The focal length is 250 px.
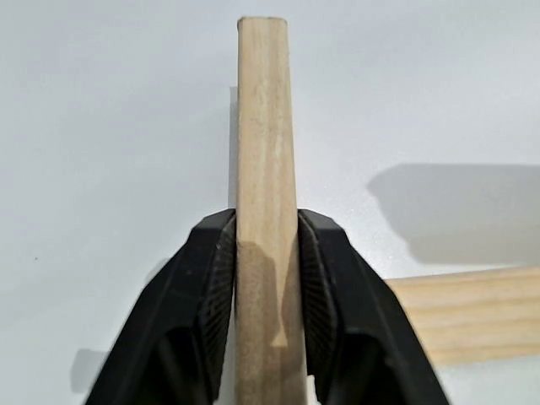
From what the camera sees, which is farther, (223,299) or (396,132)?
(396,132)

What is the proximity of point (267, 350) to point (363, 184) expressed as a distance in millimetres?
81

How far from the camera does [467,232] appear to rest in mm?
107

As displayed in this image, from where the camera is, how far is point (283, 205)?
87 millimetres

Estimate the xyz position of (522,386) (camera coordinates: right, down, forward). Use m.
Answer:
(0.089, 0.062, 0.087)

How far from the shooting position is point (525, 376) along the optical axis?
88 mm

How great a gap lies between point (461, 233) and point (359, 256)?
0.071 meters

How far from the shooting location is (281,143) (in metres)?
0.095

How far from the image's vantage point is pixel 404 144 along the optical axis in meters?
0.121

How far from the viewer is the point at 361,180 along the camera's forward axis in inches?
4.62

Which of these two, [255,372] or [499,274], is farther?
[499,274]

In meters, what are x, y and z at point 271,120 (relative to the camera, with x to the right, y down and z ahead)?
(0.001, -0.034, 0.097)

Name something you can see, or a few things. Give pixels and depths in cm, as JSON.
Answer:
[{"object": "crossbar", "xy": [464, 311], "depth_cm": 8.8}]

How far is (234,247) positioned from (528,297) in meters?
0.106

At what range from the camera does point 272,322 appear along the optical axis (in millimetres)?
75

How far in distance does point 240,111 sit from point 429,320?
102 millimetres

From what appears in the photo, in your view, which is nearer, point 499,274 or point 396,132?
point 499,274

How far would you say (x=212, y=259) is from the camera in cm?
6.5
